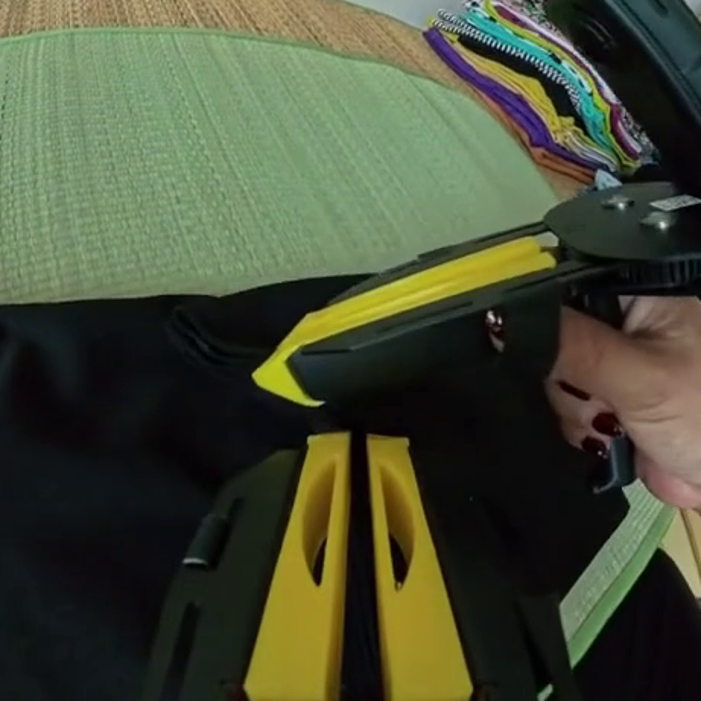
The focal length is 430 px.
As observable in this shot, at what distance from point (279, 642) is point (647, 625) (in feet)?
1.516

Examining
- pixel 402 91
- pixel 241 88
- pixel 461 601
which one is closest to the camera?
pixel 461 601

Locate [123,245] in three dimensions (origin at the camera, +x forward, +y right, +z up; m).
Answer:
(0.269, -0.151, 0.077)

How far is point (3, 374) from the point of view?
0.595 feet

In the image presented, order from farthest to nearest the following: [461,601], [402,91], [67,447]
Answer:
[402,91], [67,447], [461,601]

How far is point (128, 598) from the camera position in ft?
0.520

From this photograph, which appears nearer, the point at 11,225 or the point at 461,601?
the point at 461,601

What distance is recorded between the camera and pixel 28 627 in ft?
0.427

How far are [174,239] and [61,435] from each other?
160 millimetres

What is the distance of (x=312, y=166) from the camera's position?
400mm

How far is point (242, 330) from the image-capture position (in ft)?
0.839

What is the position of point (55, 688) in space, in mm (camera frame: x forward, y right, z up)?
(121, -136, -139)

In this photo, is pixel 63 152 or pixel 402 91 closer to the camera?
pixel 63 152

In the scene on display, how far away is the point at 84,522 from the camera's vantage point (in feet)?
0.549

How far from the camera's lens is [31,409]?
0.592 ft

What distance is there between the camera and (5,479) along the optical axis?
6.25 inches

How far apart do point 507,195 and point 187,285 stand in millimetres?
484

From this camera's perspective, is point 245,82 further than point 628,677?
Yes

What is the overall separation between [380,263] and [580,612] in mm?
343

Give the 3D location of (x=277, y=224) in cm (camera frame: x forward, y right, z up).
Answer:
(34.0, -5.7, 10.2)

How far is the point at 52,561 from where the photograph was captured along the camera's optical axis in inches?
5.94

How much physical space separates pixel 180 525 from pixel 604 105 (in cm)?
87.4

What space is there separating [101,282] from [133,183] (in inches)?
3.84
